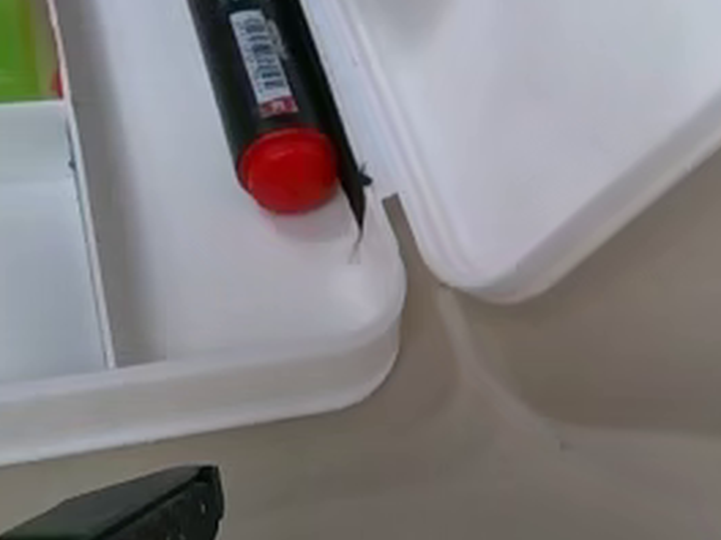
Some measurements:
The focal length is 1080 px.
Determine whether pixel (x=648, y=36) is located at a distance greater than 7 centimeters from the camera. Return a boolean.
True
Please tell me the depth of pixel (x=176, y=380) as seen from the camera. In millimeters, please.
160 millimeters, roughly.
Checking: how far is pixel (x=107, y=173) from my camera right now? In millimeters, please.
Around 202 millimeters.
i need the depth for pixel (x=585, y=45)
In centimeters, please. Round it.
Pixel (x=585, y=45) sits about 17 centimeters away.
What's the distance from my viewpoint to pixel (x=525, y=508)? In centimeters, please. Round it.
About 17 centimeters from the camera.
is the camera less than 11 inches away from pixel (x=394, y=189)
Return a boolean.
True
